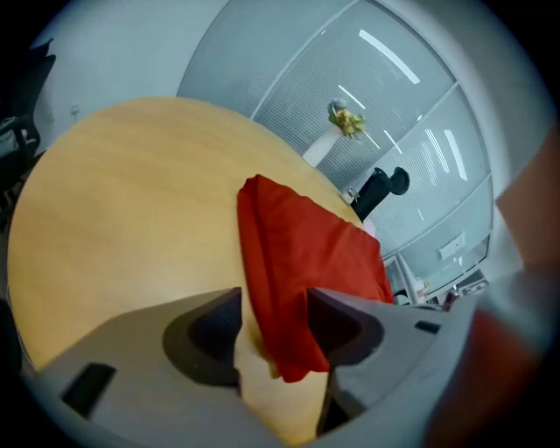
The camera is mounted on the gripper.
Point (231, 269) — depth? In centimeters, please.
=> ~11.6 centimeters
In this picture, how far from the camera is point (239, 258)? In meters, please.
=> ~0.128 meters
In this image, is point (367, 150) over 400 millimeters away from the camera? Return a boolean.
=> true
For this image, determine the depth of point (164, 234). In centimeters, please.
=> ~9.5 centimeters
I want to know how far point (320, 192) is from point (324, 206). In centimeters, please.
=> ~8.7 centimeters
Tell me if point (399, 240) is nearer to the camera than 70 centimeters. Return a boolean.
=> false
